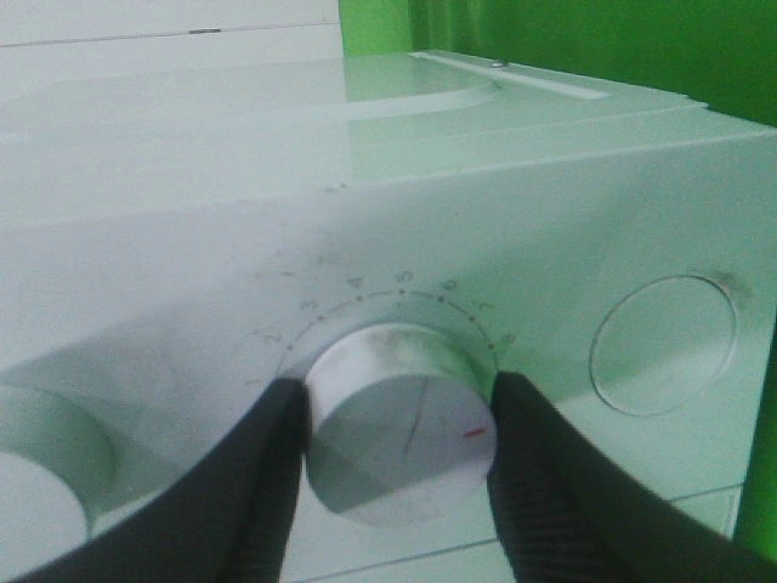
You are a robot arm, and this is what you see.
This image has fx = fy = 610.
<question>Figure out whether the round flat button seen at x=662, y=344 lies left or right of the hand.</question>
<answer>Right</answer>
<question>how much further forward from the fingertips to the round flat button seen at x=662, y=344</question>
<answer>1.7 centimetres</answer>
